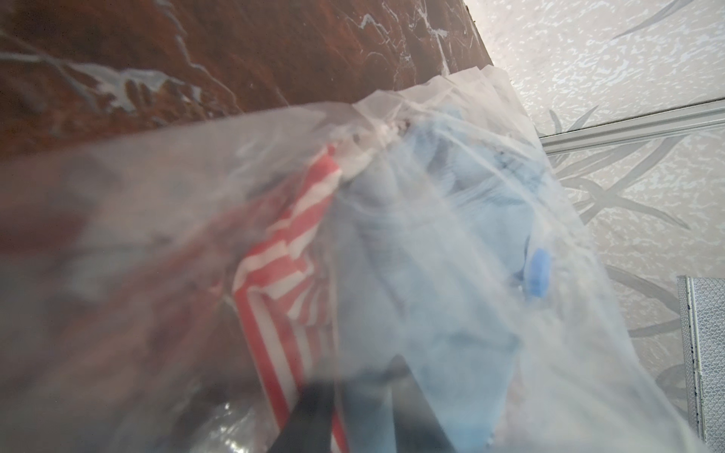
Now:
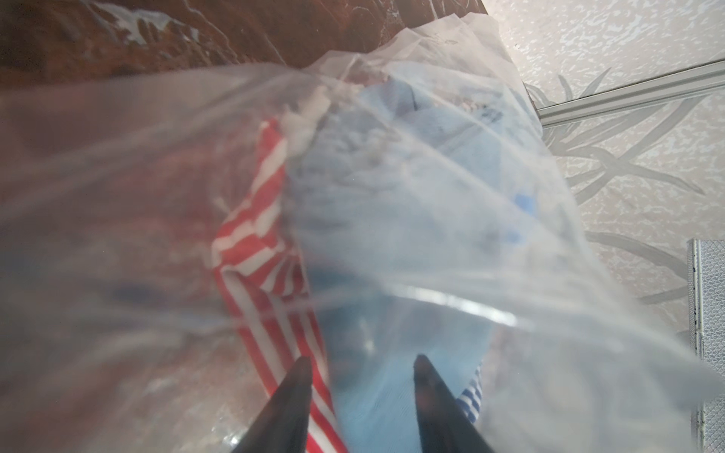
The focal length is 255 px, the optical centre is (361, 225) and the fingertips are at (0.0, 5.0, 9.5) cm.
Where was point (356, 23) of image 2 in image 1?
[370, 70]
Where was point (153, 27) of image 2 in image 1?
[145, 89]
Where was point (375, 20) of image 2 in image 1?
[388, 65]
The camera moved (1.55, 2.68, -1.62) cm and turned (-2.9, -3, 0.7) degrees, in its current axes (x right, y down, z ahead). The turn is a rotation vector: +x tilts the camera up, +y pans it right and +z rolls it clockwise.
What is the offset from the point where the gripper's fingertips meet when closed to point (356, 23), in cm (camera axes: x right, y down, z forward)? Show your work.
Match in image 1: (370, 70)
Lens distortion: small, but non-square pixels can throw off triangulation
Depth by eye ≈ 16.4 cm
Right of the camera ≈ -0.3 cm
Down from the camera ≈ -12.2 cm
Offset = (right, down, depth) − fingertips = (-0.3, -12.2, 16.4) − (0.0, 5.0, 9.5) = (-0.3, -17.2, 6.9) cm
Would closing now pinch that exact spot? no
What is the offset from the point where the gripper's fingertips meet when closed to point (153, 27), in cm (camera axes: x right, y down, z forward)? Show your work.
Match in image 1: (145, 89)
Lens distortion: small, but non-square pixels can throw off triangulation
Depth by eye ≈ 9.2 cm
Right of the camera ≈ -7.6 cm
Down from the camera ≈ -6.7 cm
Offset = (right, down, depth) − fingertips = (-7.6, -6.7, 9.2) − (0.0, 5.0, 9.5) = (-7.6, -11.7, -0.3) cm
Would closing now pinch that exact spot? no
